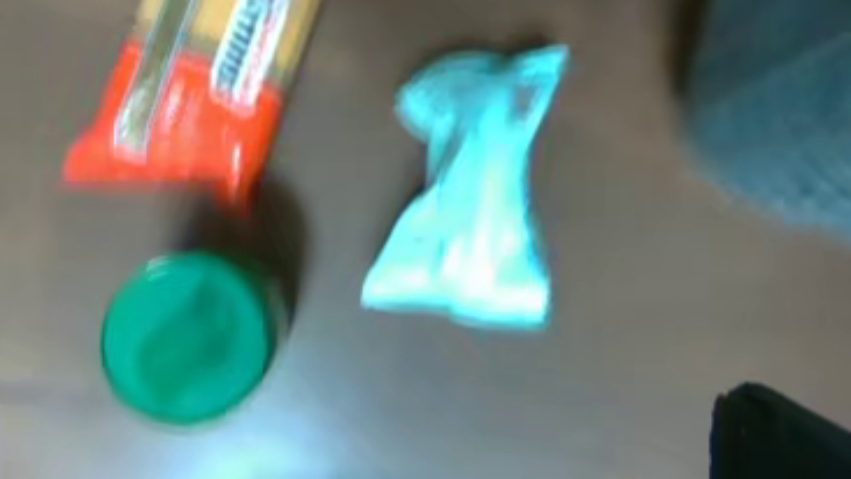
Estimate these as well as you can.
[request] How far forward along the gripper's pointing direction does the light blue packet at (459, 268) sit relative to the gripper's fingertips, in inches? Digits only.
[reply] 8.3
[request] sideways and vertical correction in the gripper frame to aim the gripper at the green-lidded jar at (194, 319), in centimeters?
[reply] left by 5.7; down by 11.4
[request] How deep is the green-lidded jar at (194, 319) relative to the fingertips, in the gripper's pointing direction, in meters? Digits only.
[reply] 0.163
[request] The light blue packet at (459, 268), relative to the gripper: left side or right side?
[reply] right
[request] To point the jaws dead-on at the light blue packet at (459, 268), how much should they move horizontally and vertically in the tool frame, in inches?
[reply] right by 2.1; down by 4.8
